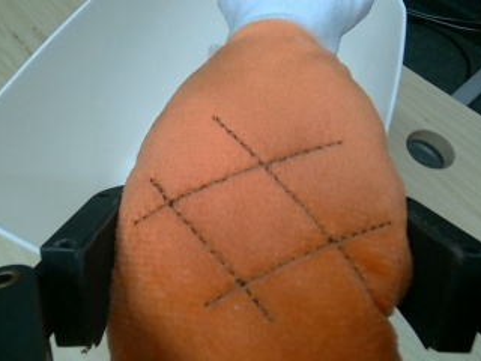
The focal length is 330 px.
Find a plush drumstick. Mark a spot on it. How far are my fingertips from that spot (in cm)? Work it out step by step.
Where the fingertips would meet: pixel (241, 199), depth ≈ 11.2 cm
Plush drumstick: pixel (262, 274), depth ≈ 6.4 cm
Forward = object depth − fingertip depth = 6.4 − 11.2 = -4.8 cm
Right of the fingertips ≈ 0.0 cm
Down from the fingertips ≈ 1.2 cm
Straight-line distance = √(forward² + right² + down²) = √((-4.8)² + 0.0² + 1.2²) = 4.9 cm
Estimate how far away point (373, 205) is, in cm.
6.7
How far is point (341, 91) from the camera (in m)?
0.075
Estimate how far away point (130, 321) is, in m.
0.071
